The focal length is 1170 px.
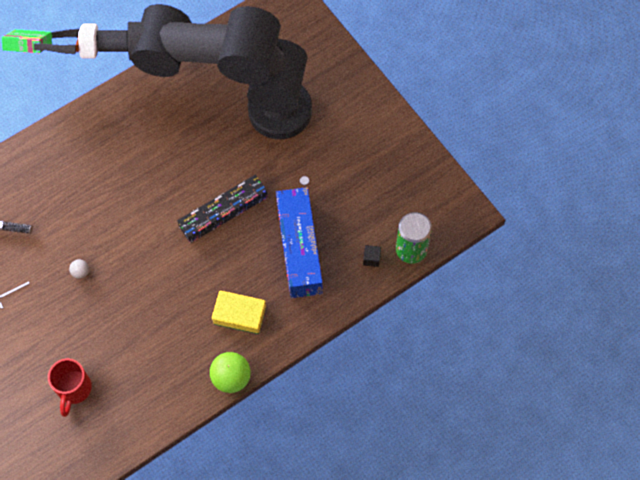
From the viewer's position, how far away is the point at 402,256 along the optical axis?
242.1 centimetres

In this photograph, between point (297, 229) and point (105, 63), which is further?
point (105, 63)

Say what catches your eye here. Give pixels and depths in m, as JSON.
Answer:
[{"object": "block", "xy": [372, 256], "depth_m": 2.412}, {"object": "bolt", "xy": [16, 227], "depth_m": 2.452}]

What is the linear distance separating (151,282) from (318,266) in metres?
0.356

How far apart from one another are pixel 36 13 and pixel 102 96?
1083 mm

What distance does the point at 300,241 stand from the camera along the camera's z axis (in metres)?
2.390

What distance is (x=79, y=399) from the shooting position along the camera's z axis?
231.4 cm

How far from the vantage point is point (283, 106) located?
2437 millimetres

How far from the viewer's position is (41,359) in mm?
2366

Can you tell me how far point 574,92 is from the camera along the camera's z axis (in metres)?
3.427

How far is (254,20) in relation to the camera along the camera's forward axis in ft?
7.594

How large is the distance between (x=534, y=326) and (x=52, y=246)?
4.431ft

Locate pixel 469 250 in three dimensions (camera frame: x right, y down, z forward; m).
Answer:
(0.415, 0.029, 3.234)

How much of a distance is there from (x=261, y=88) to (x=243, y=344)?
0.525m

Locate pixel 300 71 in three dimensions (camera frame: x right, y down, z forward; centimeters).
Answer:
(-4.1, -35.0, 242.1)

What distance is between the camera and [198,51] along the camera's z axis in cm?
239.5

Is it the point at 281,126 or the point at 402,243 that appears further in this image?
the point at 281,126
